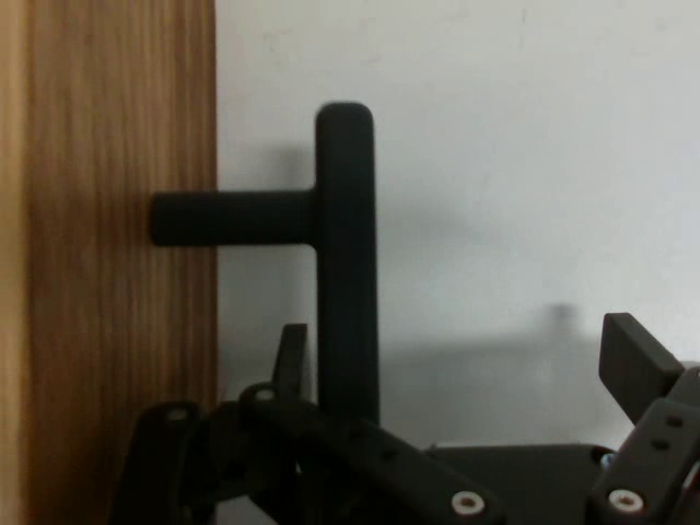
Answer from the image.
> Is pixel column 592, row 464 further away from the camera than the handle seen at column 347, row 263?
no
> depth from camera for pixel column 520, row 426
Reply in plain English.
In this image, the depth of pixel column 520, row 426 is roughly 203 mm.
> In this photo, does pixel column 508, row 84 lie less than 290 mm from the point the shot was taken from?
yes
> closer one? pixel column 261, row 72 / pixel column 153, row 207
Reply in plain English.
Weighing pixel column 261, row 72 against pixel column 153, row 207 for camera distance, the nearer is pixel column 153, row 207.
